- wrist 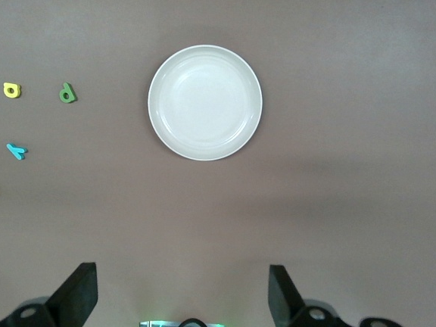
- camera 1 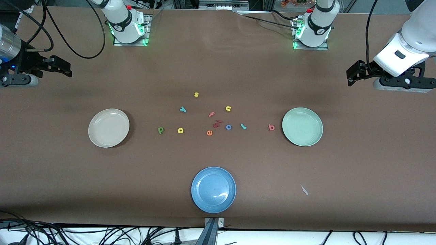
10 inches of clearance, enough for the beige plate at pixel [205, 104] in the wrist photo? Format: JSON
{"value": true}
